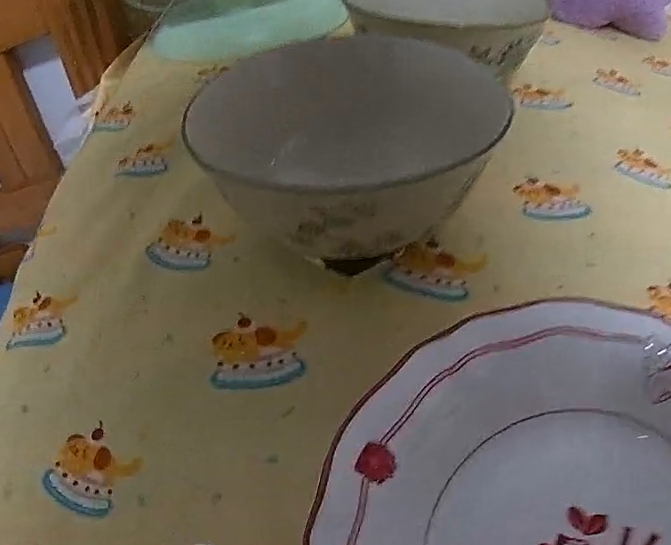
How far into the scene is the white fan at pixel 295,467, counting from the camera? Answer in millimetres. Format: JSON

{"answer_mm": null}

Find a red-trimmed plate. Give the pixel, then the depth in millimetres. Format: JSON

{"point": [512, 530], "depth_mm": 149}

